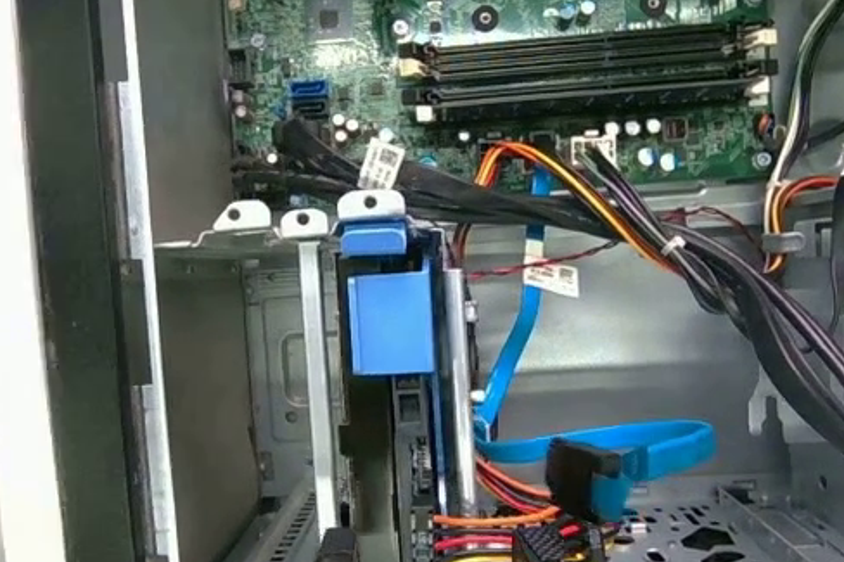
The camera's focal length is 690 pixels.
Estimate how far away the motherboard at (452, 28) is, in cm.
30.4
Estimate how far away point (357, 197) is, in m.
0.18
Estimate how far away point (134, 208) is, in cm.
17.2
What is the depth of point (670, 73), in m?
0.29
